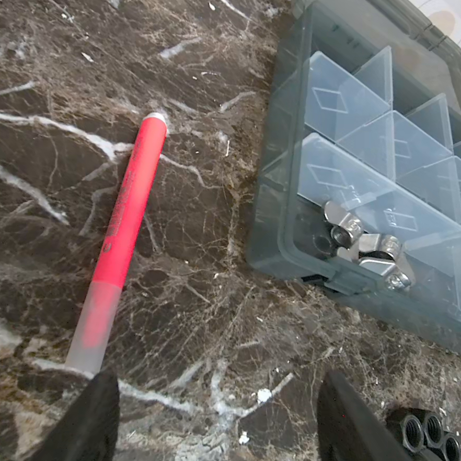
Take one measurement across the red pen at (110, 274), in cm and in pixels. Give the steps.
Physical size ≈ 13.1 cm
Edges: (80, 372), (161, 114)
Size in the image = √((161 - 80)² + (372 - 114)²) = 270 px
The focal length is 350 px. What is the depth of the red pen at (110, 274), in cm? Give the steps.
Depth = focal length · physical size / size in the image = 350 · 13.1 / 270 = 17.0 cm
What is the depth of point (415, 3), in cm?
53.2
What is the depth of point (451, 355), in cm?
29.5
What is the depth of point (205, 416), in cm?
18.2
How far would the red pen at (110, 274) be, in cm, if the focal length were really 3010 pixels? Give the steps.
Depth = focal length · physical size / size in the image = 3010 · 13.1 / 270 = 146.0 cm
